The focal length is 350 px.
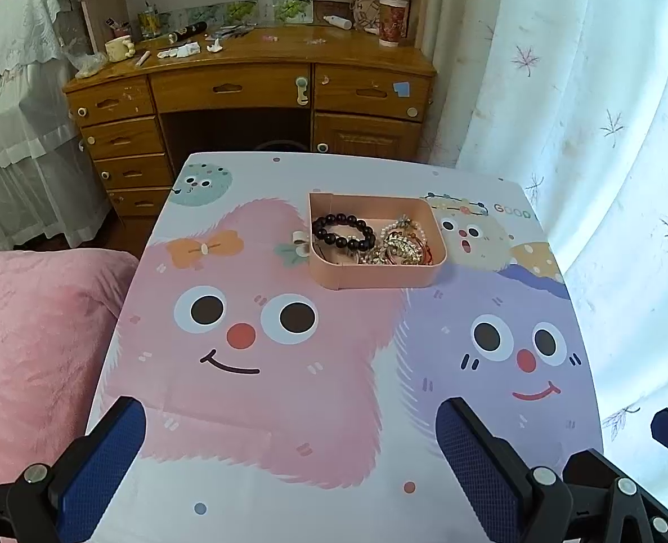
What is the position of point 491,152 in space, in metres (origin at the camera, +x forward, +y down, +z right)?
(0.667, -0.259, 0.346)

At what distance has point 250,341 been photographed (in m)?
0.39

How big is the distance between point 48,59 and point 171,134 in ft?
1.96

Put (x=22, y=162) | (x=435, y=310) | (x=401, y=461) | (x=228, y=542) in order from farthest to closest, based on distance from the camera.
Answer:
(x=22, y=162), (x=435, y=310), (x=401, y=461), (x=228, y=542)

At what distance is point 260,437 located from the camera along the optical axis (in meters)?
0.32

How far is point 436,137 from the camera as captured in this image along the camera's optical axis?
0.91 m

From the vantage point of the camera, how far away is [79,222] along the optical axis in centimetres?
115.0

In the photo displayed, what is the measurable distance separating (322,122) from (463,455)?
41.16 inches

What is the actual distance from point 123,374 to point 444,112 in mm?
933

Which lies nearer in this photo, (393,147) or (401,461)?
(401,461)

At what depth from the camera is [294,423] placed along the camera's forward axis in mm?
335

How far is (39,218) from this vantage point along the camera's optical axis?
3.626 ft

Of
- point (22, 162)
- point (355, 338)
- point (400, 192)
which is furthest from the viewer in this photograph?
point (22, 162)

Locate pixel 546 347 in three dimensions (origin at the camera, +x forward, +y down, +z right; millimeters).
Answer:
(417, 97, 305)

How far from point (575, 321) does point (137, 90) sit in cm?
124.6

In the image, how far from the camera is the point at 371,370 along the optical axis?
1.247 ft

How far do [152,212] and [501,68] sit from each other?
4.280ft

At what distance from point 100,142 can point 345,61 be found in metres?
0.88

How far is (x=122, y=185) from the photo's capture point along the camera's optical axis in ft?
3.77

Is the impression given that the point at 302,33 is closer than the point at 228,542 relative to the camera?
No

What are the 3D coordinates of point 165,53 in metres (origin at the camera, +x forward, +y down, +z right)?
(0.839, -0.707, -0.495)

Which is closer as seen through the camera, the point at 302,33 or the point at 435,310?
the point at 435,310

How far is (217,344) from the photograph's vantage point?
0.38 metres
